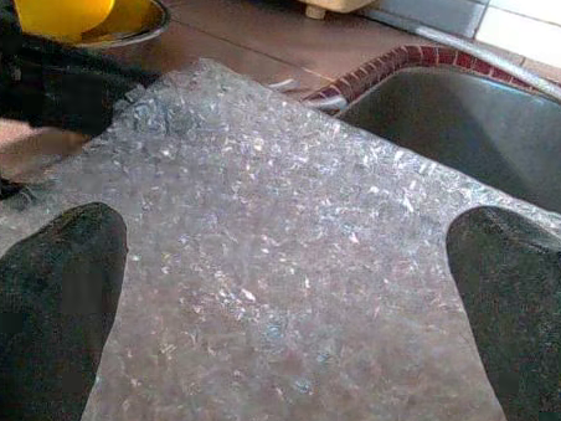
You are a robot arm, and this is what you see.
Distance between the spot at 477,293 and the spot at 521,399 please
[inches] Return JSON. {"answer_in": 0.7}
The spot at 477,293 — depth? [inches] Return JSON. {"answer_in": 3.5}
Could you figure out which of the spot at 417,114 and the spot at 161,119 is farther away? Return JSON. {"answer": "spot at 417,114"}
Is the spot at 523,108 nearer than 50 inches to the camera or not? Return JSON. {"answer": true}
How far away does the spot at 497,32 sit from the point where this was shot? [inches] Return JSON. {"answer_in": 20.6}
Guess how far the spot at 339,3 is from the lens. [inches] Return JSON. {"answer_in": 17.0}
From this vantage point, how far off is the spot at 521,399? [inches] Return JSON. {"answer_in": 3.0}
